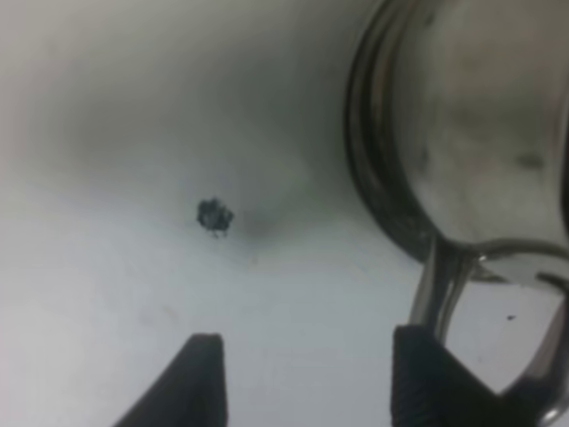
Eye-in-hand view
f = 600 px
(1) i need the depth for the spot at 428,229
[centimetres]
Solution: 16.5 centimetres
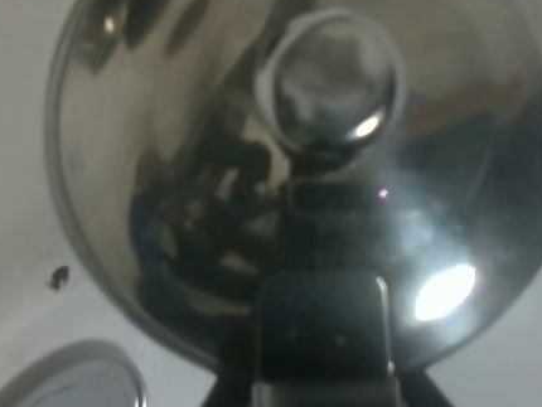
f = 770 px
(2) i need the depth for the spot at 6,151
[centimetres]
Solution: 19.1 centimetres
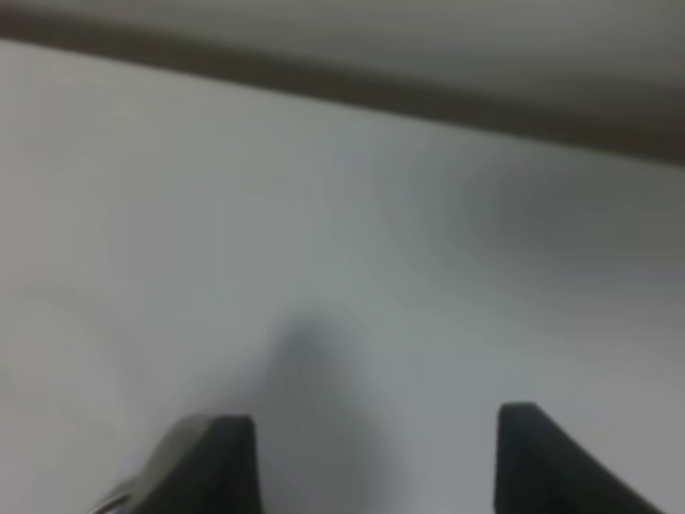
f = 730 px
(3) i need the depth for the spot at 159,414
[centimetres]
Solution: 25.4 centimetres
